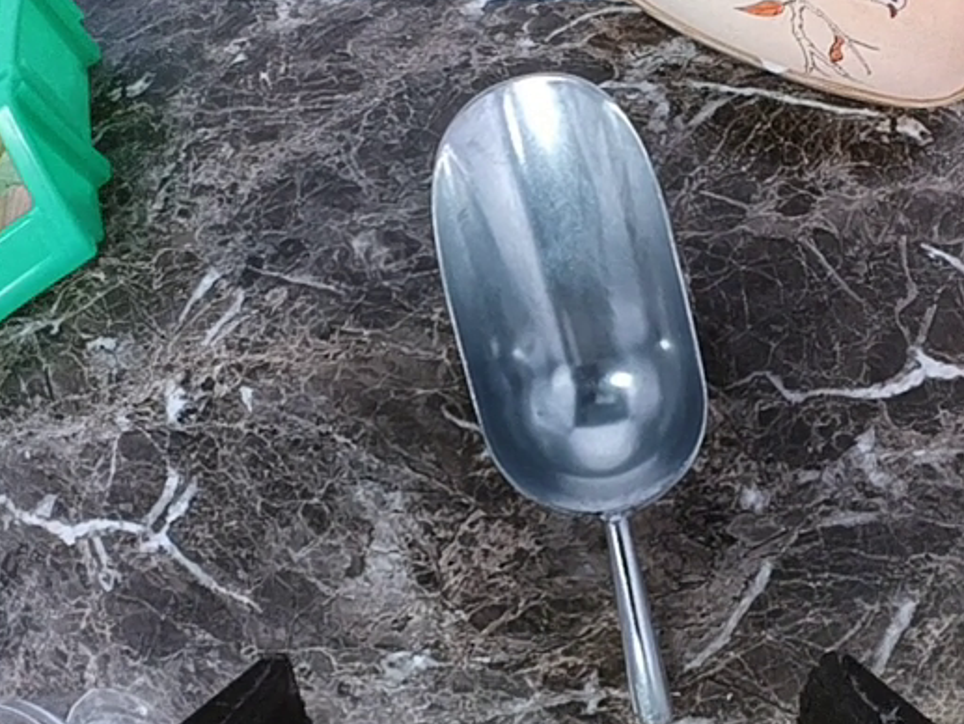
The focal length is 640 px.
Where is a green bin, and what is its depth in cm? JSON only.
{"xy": [36, 161], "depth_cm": 16.2}
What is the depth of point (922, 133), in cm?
22.1
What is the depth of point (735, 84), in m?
0.227
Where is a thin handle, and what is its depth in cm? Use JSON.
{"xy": [646, 668], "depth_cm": 17.0}
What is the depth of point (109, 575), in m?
0.184
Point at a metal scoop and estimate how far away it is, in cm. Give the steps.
Position in the image: (565, 295)
Endpoints: (483, 430), (702, 375)
Span in the image = √((702 − 483)² + (430 − 375)²) = 226 px
Physical span ≈ 5.7 cm
Distance from the camera = focal length × physical span ÷ span in the image = 640 × 5.7 ÷ 226 = 16.1 cm
